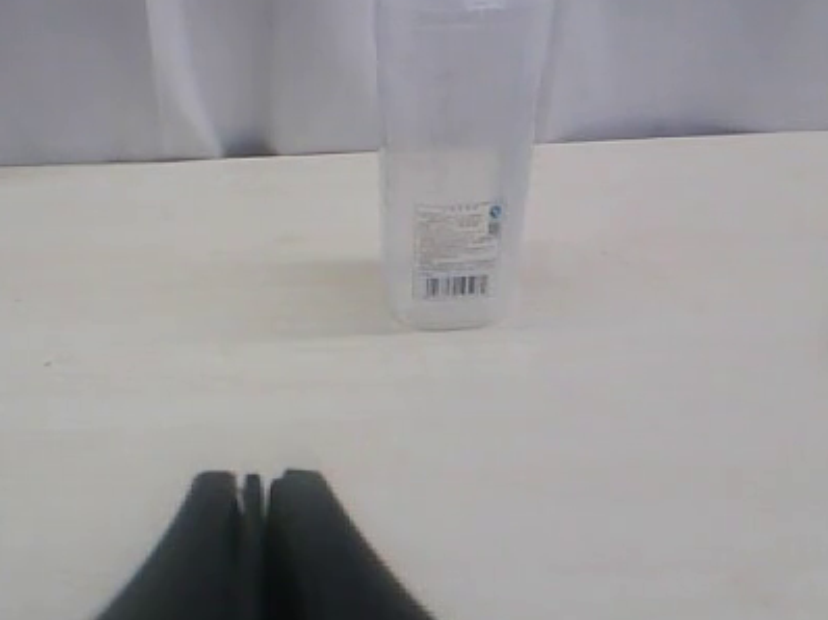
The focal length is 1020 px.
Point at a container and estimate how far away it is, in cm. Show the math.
Location: (460, 132)
Edge pixels: (381, 118), (533, 142)
Size in pixels = √((533 − 381)² + (142 − 118)²) = 154 px
Physical size ≈ 6.8 cm
Distance from the camera = focal length × physical size ÷ size in pixels = 1020 × 6.8 ÷ 154 = 45.0 cm
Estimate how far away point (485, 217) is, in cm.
46.6
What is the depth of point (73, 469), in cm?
42.5
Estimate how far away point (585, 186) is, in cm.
62.9
